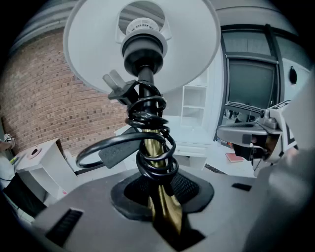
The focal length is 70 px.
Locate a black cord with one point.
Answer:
(153, 147)

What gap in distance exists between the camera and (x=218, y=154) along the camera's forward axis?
39.95 inches

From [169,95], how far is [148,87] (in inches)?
43.48

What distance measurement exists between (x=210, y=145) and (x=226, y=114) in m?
0.78

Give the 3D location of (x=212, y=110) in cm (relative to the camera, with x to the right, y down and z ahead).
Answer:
(73.9, -22.4, 86.2)

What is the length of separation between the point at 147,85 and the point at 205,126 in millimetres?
1076

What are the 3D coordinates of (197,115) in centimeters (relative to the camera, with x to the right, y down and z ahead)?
(58.7, -16.6, 102.6)

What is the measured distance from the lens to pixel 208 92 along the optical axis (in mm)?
699

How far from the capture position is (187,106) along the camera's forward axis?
832 mm

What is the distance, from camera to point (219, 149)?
1.09 metres

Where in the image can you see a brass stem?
(162, 197)

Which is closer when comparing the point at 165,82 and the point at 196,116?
the point at 165,82

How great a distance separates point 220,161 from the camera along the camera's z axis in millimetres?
885

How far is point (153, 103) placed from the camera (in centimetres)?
7.8

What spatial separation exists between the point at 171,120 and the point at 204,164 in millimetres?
748

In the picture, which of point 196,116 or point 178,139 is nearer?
point 178,139

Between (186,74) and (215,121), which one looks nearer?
(186,74)

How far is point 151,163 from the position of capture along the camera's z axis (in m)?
0.07

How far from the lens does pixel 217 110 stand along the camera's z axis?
825mm
